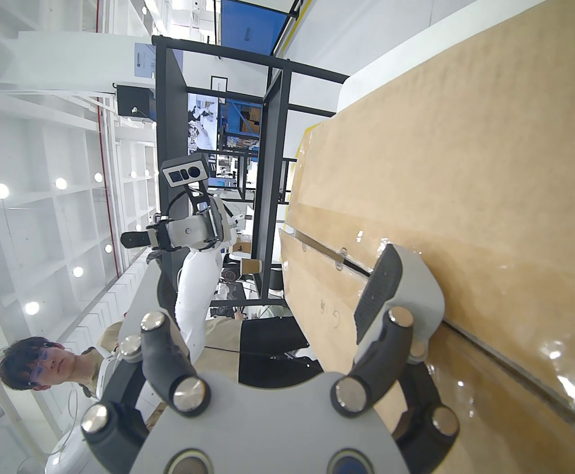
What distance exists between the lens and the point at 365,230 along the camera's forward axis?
0.139 metres

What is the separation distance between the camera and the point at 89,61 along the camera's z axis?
247.9cm

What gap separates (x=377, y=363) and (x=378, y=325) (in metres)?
0.013

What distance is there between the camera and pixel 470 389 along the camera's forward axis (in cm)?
8.1

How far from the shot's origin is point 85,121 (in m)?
3.665

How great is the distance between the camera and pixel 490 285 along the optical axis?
2.92 inches

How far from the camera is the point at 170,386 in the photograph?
0.060 meters

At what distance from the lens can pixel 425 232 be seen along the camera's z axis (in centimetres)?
9.6

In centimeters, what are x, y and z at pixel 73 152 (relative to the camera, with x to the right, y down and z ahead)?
(-367.5, -159.9, 362.6)

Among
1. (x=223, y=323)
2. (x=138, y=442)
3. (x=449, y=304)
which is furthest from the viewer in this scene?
(x=223, y=323)

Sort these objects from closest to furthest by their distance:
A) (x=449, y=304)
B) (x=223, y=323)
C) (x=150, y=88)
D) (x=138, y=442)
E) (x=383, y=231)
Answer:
1. (x=138, y=442)
2. (x=449, y=304)
3. (x=383, y=231)
4. (x=223, y=323)
5. (x=150, y=88)

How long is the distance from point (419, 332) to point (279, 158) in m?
0.645

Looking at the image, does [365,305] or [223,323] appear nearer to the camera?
[365,305]

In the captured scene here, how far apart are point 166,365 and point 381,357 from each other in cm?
6.4

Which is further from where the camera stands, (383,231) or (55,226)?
(55,226)

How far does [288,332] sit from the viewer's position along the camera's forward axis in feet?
3.474

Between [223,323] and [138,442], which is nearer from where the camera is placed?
[138,442]

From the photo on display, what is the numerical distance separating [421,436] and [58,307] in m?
5.239

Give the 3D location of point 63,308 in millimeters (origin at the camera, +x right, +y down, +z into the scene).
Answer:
(-3764, 1151, 3609)

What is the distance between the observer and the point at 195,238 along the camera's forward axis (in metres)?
0.317

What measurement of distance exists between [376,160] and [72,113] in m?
5.314

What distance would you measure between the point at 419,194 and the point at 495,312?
5.4 cm

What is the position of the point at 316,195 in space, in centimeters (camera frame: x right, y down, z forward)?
(3.7, -4.5, 22.2)
